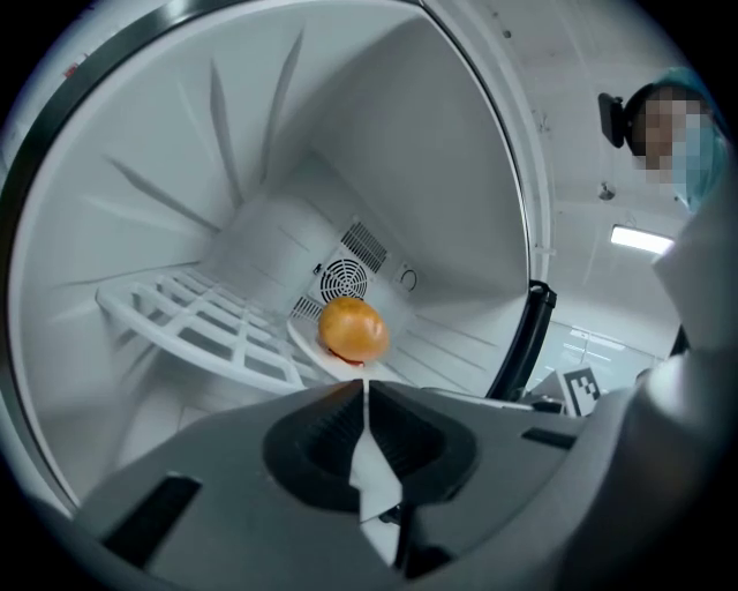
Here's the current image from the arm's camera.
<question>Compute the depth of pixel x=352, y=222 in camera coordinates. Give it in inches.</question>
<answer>Looks like 10.2 inches.</answer>
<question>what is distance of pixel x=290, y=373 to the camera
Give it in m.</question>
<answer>Roughly 0.093 meters.</answer>
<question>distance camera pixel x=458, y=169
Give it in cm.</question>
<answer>Its depth is about 14.1 centimeters.</answer>
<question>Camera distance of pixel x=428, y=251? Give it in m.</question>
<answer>0.299 meters or so.</answer>
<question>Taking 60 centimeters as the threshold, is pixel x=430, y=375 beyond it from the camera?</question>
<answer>No</answer>
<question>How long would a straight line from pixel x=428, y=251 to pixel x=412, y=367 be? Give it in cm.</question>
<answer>21.7 centimeters or so.</answer>
